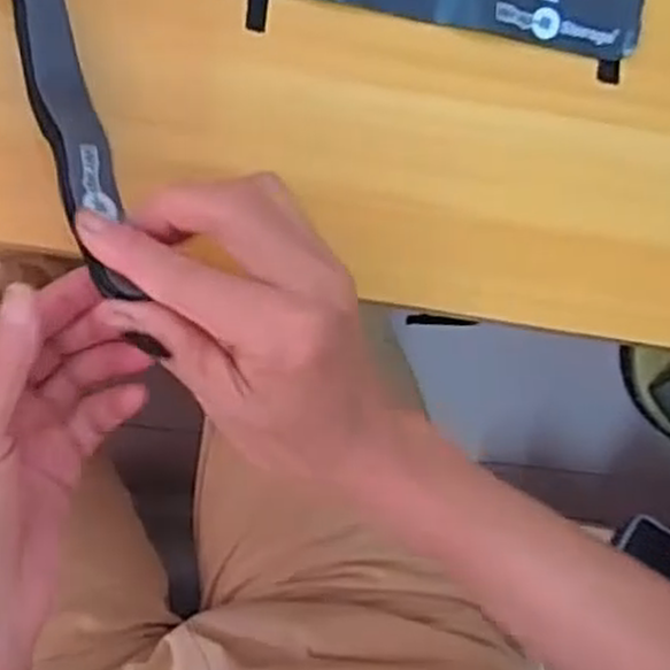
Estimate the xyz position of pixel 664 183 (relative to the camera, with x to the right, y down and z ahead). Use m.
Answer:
(0.143, -0.068, 0.421)

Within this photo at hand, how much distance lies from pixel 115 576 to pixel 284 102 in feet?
0.885

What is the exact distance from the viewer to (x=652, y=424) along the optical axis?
0.962 metres

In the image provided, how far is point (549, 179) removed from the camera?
397 millimetres

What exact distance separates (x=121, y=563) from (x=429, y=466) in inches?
9.24

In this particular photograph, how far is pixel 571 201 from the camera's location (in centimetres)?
40.0

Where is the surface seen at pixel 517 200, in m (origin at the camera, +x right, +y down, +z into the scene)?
(0.075, -0.058, 0.392)

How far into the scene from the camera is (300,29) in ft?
1.236

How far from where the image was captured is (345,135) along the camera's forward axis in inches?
14.81

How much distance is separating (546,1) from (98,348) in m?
0.247

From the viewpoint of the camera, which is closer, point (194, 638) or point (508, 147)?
point (508, 147)

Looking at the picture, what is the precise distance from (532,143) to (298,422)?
7.05 inches

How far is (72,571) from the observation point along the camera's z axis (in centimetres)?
46.4

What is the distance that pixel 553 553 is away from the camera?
33.4 cm

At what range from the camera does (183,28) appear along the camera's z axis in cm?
36.5

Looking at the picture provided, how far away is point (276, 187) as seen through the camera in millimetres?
297

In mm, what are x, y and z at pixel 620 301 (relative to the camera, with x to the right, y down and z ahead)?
(122, -15, 416)

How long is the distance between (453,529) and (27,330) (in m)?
0.161

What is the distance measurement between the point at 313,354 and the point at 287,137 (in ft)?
0.422
